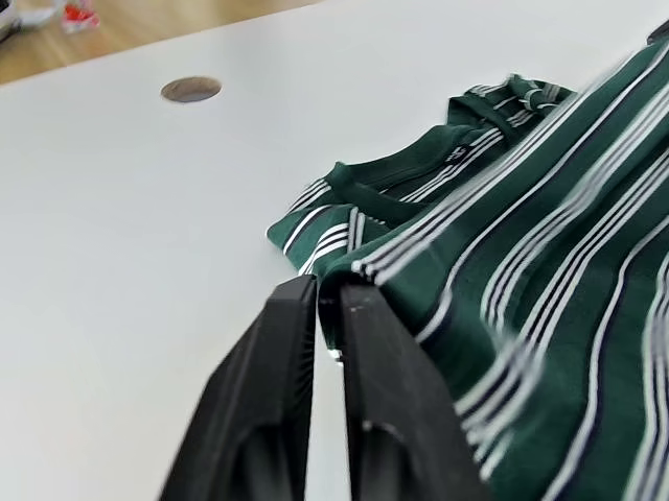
Input: How far into the scene is the surface at (543, 382), counting from the camera?
Options: 0.525 metres | 0.126 metres | 0.062 metres | 0.257 metres
Output: 0.126 metres
Input: Between the surface at (568, 443) and the surface at (340, 114), which is at greater depth?
Options: the surface at (568, 443) | the surface at (340, 114)
Output: the surface at (340, 114)
Input: Is the surface at (533, 247) less than 0.34 metres out from the lens?
Options: Yes | No
Output: Yes
Input: I want to know how far the surface at (543, 382) is from the surface at (533, 247).
Options: 0.195 metres | 0.138 metres | 0.069 metres | 0.097 metres
Output: 0.069 metres
Input: Could you estimate how far the surface at (638, 391) is from the camera?
Options: 0.128 metres | 0.063 metres | 0.259 metres
Output: 0.128 metres
Input: I'd like the distance from the camera to the surface at (396, 17).
Options: 0.658 metres | 0.239 metres | 0.397 metres | 0.144 metres
Output: 0.397 metres
Input: Taking depth into account, what's the distance between the surface at (638, 391) and the surface at (562, 360)?
Options: 0.017 metres | 0.031 metres | 0.056 metres | 0.009 metres
Output: 0.031 metres
Input: Distance between the surface at (568, 443) and the surface at (340, 114) please
Options: 0.417 metres | 1.126 metres | 0.254 metres | 0.685 metres
Output: 0.254 metres
